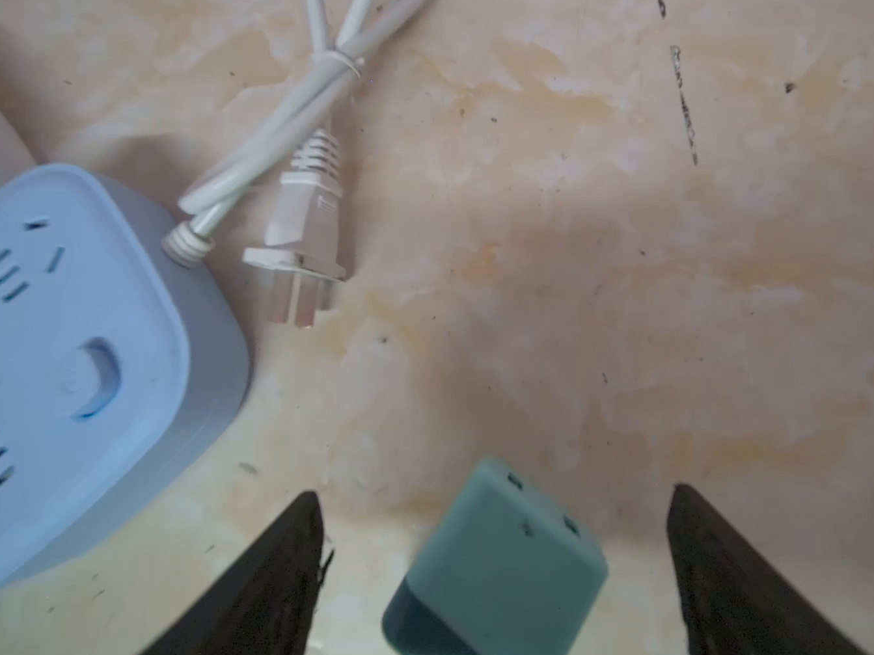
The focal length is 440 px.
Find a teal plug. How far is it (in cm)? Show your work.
Location: (492, 600)
Edge pixels: (427, 543), (575, 638)
Size in pixels = √((575 - 427)² + (638 - 543)²) = 176 px
True size ≈ 4.1 cm
Depth = focal length × true size / size in pixels = 440 × 4.1 / 176 = 10.2 cm
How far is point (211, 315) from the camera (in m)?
0.133
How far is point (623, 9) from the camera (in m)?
0.159
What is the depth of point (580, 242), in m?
0.144
